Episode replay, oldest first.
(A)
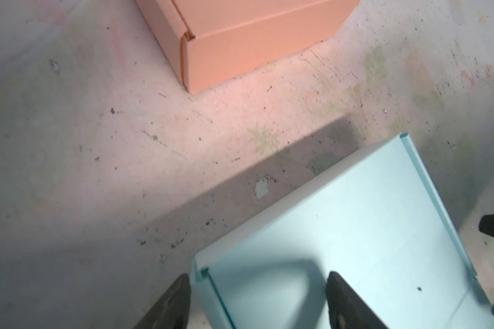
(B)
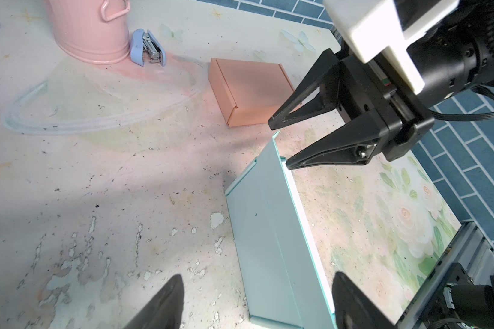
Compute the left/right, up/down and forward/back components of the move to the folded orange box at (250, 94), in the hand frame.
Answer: Left by 0.7 cm, up by 3.5 cm and forward by 29.9 cm.
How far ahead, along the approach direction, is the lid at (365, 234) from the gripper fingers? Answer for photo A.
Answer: 2.2 cm.
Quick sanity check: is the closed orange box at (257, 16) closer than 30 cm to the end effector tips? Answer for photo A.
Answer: Yes.
